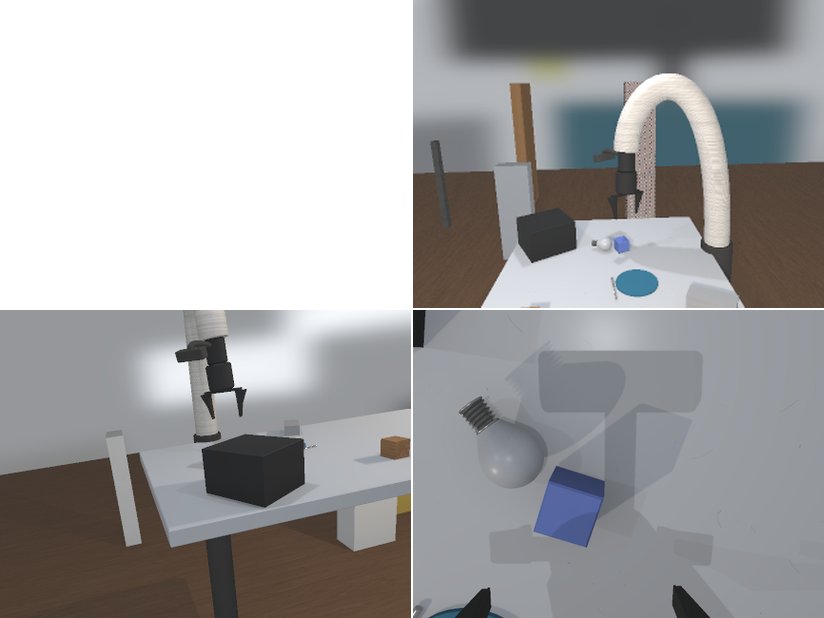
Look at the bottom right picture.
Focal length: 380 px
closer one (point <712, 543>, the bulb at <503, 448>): the bulb at <503, 448>
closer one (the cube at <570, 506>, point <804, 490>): the cube at <570, 506>
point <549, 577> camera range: 28 cm
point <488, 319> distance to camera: 23 cm
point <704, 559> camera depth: 28 cm
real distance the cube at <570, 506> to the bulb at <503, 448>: 5 cm
